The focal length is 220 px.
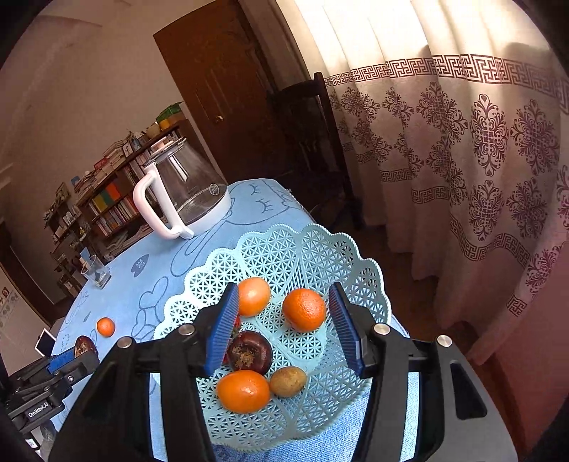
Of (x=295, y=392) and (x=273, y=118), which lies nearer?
(x=295, y=392)

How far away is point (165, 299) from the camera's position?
0.985ft

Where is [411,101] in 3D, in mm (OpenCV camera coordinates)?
(340, -343, 422)

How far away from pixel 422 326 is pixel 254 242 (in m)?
0.75

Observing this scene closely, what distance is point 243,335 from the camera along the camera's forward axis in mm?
173

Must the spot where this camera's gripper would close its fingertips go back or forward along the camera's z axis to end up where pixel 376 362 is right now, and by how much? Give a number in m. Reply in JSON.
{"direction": "back", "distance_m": 0.070}

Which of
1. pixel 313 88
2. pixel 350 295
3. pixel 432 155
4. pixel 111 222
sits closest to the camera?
pixel 350 295

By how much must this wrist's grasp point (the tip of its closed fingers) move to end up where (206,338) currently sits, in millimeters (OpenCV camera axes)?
(-30, 4, -57)

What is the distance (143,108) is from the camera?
4.825 feet

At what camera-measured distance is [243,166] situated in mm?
1966

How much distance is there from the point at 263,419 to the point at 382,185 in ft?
2.81

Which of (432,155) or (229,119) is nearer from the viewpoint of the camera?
(432,155)

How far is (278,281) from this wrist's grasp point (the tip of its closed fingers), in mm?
111

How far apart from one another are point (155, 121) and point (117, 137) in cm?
46.0

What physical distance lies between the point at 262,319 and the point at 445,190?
663 millimetres

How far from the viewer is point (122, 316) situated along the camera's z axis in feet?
1.02

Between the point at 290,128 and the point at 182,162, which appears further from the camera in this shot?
the point at 290,128

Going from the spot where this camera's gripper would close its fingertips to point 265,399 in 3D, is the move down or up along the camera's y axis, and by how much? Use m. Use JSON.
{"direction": "down", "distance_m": 0.085}

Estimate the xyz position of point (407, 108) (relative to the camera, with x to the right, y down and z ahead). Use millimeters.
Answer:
(331, -327, 436)

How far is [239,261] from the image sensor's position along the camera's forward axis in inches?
9.87

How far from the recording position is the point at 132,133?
1.49m

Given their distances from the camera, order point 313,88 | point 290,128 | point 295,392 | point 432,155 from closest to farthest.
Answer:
point 295,392
point 432,155
point 313,88
point 290,128

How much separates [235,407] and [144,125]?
2193 millimetres

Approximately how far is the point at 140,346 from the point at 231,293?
54 mm

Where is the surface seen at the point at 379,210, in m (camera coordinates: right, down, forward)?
(0.510, -0.117, 1.059)

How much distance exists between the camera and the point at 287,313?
17.9 cm

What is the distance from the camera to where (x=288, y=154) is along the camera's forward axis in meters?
1.94
